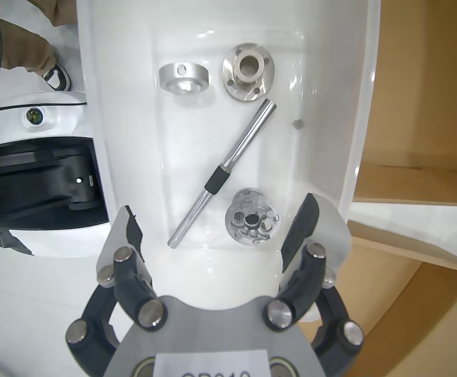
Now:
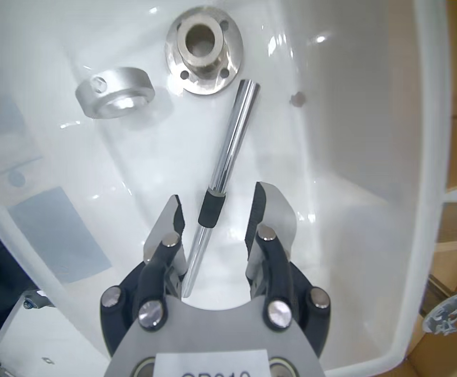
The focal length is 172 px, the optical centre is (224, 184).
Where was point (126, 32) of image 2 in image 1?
[201, 41]
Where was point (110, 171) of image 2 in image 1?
[151, 130]
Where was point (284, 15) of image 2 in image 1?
[305, 67]
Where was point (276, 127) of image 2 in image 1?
[279, 137]
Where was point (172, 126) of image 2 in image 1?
[209, 113]
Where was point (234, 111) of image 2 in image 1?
[254, 118]
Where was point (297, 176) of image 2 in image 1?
[284, 176]
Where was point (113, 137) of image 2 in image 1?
[163, 107]
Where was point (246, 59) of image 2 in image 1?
[273, 86]
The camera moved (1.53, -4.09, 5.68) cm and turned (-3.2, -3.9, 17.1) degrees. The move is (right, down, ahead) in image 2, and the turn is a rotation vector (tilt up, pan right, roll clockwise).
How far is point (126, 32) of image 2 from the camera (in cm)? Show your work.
Match in image 1: (201, 41)
Lens distortion: too large to triangulate
Estimated depth ~ 12.9 cm
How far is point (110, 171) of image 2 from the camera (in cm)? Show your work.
Match in image 1: (151, 130)
Lens distortion: small
Without the rotation = (151, 130) rotated by (3.2, 3.9, -17.1) degrees = (150, 143)
Shift in x = 150 - 110 = 40 px
Pixels from centre = 150 - 224 = -74 px
Depth = (focal length * move right - pixels from centre * move ahead) / shift = (172 * 1.53 - (-74) * 5.68) / 40 = (263.16 - (-420.32)) / 40 = 683.48 / 40 = 17.1 cm
